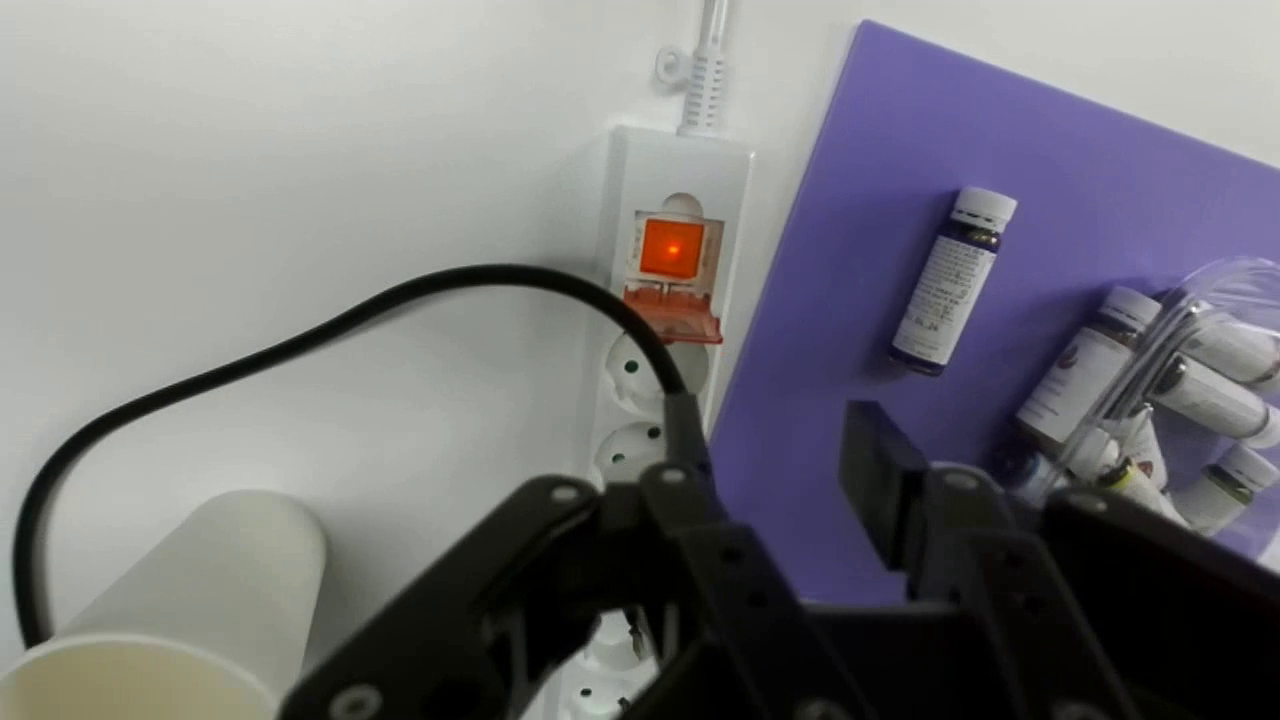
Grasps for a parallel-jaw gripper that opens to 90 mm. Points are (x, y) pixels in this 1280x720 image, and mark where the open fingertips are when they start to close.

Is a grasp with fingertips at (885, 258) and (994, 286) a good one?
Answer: Yes

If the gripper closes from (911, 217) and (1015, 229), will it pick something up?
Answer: Yes

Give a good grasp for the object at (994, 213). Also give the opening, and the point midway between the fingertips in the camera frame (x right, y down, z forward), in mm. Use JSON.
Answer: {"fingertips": [[881, 279], [997, 273]], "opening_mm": 53, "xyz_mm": [127, -38, 318]}

